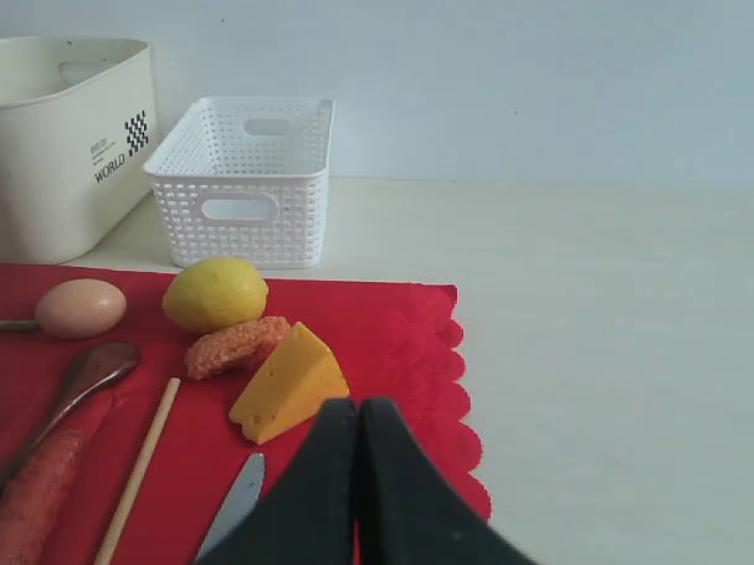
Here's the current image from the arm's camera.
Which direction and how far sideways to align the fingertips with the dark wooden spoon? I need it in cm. 15.9 centimetres left
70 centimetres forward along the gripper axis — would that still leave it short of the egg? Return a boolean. false
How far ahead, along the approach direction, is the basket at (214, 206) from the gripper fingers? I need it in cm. ~38.3 centimetres
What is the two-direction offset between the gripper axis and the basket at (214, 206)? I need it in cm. 11.0 centimetres left, then 5.0 centimetres down
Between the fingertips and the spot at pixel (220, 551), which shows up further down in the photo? the spot at pixel (220, 551)
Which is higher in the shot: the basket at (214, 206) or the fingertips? the basket at (214, 206)
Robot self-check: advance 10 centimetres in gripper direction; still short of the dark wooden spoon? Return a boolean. true
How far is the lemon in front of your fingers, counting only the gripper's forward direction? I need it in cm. ~27.9 centimetres
